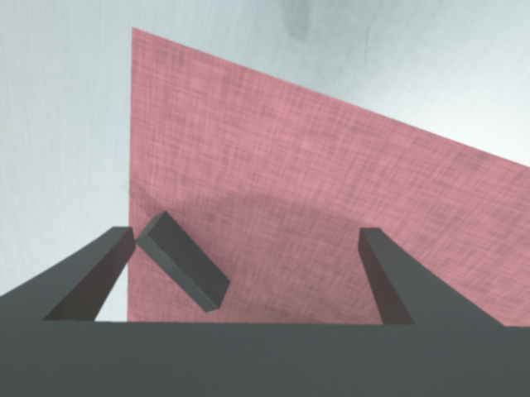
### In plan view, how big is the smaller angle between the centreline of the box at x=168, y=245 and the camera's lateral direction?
55 deg

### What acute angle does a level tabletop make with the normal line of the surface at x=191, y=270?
0 deg

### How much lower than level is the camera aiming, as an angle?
53 deg

